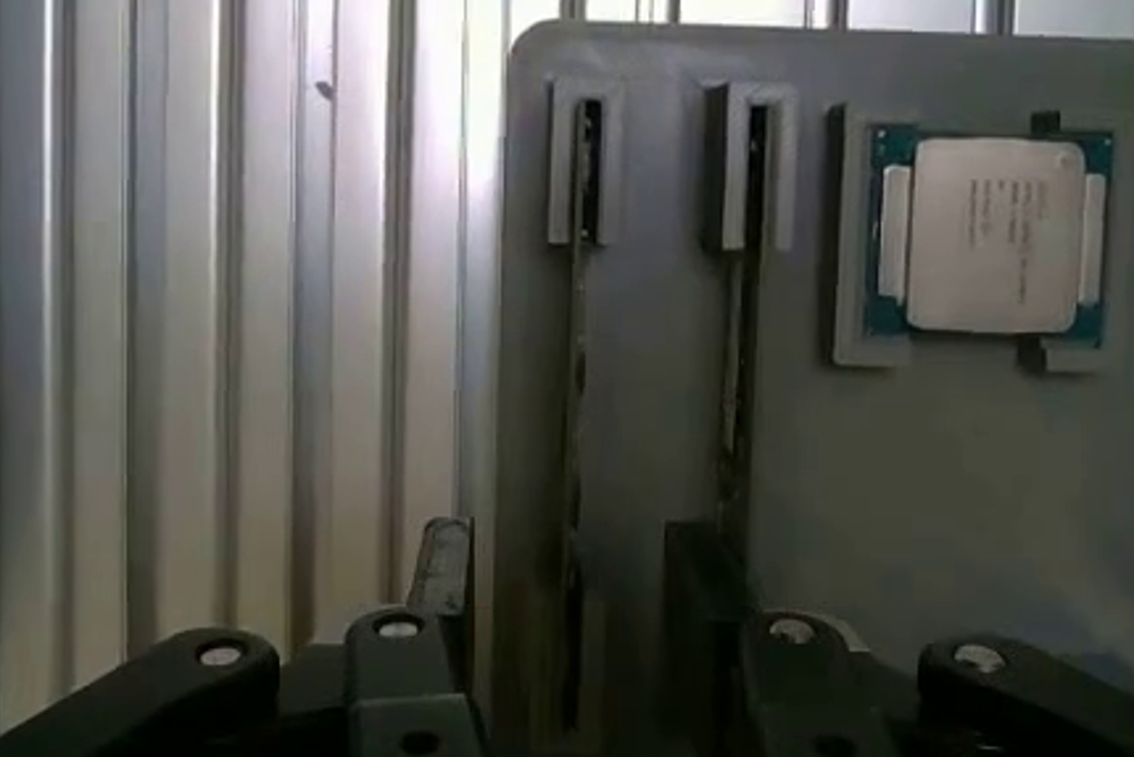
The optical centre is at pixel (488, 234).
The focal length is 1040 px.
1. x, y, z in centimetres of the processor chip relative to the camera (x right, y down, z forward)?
(11.0, -0.7, 22.2)
